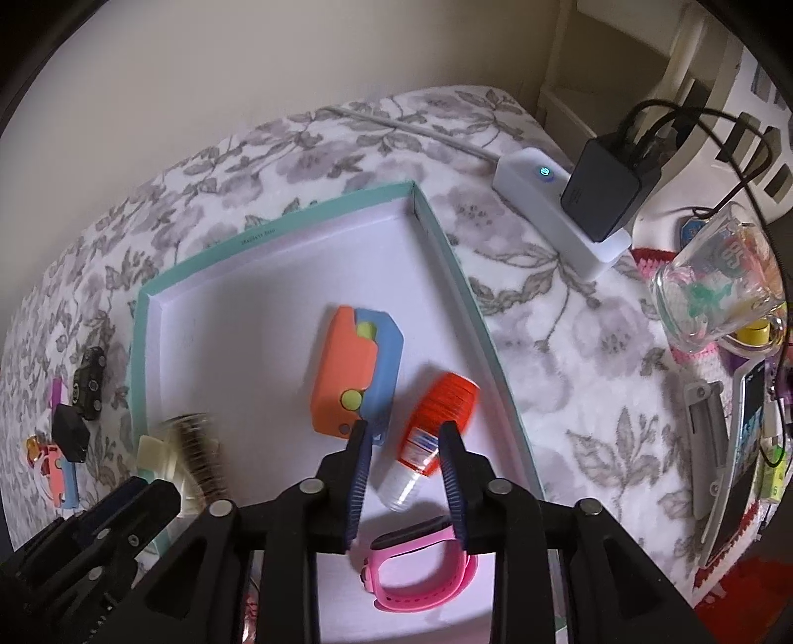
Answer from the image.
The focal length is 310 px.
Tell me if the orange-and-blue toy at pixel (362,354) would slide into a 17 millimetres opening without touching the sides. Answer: Nope
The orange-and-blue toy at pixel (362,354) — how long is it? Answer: 66 millimetres or so.
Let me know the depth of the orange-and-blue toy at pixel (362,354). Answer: Looks like 151 millimetres.
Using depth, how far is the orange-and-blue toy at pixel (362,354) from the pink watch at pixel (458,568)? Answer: Best guess: 124 millimetres.
